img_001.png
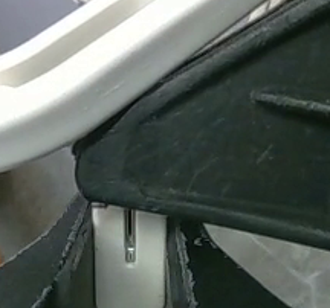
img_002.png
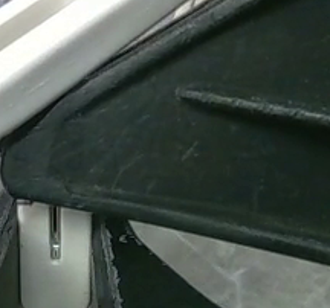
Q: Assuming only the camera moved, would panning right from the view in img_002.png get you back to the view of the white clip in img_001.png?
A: no
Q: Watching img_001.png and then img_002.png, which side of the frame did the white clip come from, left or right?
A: right
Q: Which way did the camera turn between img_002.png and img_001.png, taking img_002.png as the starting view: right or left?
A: left
